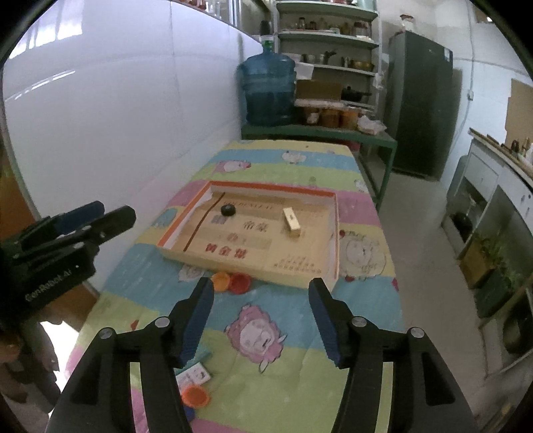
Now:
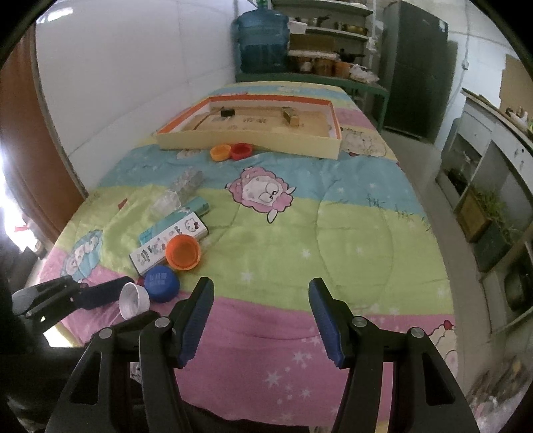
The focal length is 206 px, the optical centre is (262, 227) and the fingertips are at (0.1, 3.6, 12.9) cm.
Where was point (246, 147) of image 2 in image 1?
[245, 279]
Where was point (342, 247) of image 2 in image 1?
[317, 394]
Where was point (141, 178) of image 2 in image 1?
[148, 296]
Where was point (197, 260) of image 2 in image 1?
[205, 401]
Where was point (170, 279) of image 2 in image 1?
[187, 410]
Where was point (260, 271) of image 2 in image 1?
[251, 412]
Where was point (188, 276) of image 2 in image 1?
[201, 410]
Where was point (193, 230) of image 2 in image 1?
[201, 378]
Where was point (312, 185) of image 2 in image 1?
[302, 331]
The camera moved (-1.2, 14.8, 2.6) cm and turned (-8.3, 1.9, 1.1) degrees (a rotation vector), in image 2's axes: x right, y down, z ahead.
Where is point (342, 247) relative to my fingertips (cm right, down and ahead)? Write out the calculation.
Same point in image 1: (317, 394)
Lens distortion: too large to triangulate
Estimated depth: about 17.7 cm
Right of the camera: about 7.3 cm
Down from the camera: about 1.8 cm
From the fingertips = (right, down, depth) - fingertips = (7.3, 1.8, 17.7) - (0.1, 3.6, 12.9) = (7.2, -1.8, 4.8) cm
Would the fingertips close on that exact spot? no
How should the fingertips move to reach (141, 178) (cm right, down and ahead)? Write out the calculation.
Same point in image 1: (148, 296)
Lens distortion: too large to triangulate
Estimated depth: about 26.2 cm
Right of the camera: about -18.1 cm
Down from the camera: about -7.4 cm
From the fingertips = (right, down, depth) - fingertips = (-18.1, -7.4, 26.2) - (0.1, 3.6, 12.9) = (-18.2, -11.0, 13.3) cm
Would the fingertips close on that exact spot? no
